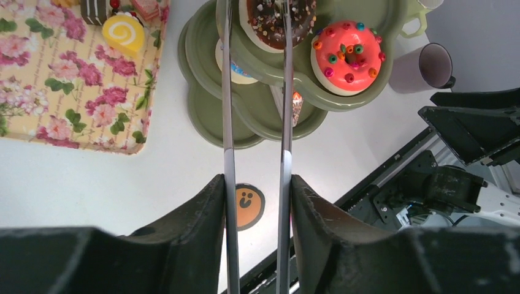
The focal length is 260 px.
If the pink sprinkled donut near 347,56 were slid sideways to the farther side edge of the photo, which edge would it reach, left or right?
left
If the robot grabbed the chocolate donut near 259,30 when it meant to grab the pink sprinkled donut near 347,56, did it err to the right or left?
left
